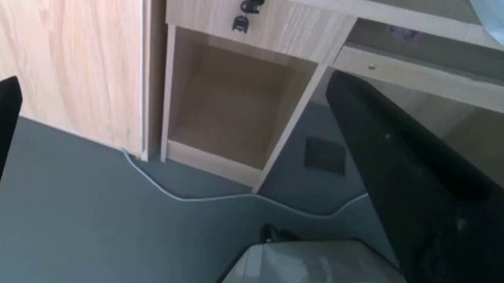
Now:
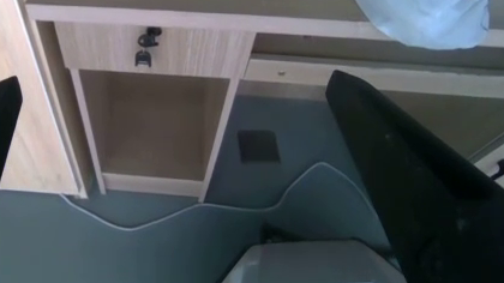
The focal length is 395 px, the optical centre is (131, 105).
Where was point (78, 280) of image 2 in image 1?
[124, 230]
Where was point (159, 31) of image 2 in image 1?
[262, 0]
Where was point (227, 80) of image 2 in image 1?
[314, 65]
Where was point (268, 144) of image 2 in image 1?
[335, 156]
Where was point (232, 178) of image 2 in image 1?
[291, 178]
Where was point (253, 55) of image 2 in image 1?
[348, 43]
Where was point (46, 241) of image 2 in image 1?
[102, 189]
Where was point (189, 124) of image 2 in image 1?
[260, 115]
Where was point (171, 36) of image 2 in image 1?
[272, 7]
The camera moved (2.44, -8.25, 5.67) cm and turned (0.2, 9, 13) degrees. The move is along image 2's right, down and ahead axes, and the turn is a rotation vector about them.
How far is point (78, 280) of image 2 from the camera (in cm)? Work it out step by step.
In image 1: (124, 230)
Lens distortion: small
Corrected for the turn = (124, 230) rotated by (-0.2, -9, -13) degrees = (91, 238)
Parallax in y = 238 − 280 = -42 px
Pixels from centre = 238 − 105 = 133 px
Depth = (focal length × move down − pixels from centre × move ahead) / parallax = (395 × (-8.25) − 133 × 5.67) / (-42) = (-3258.75 − 754.11) / (-42) = -4012.86 / (-42) = 95.5 cm
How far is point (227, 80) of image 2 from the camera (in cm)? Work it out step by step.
In image 1: (314, 65)
Lens distortion: small
Corrected for the turn = (314, 65) rotated by (-0.2, -9, -13) degrees = (231, 37)
Parallax in y = 37 − 80 = -43 px
Pixels from centre = 37 − 105 = -68 px
Depth = (focal length × move down − pixels from centre × move ahead) / parallax = (395 × (-8.25) − (-68) × 5.67) / (-43) = (-3258.75 − (-385.56)) / (-43) = -2873.19 / (-43) = 66.8 cm
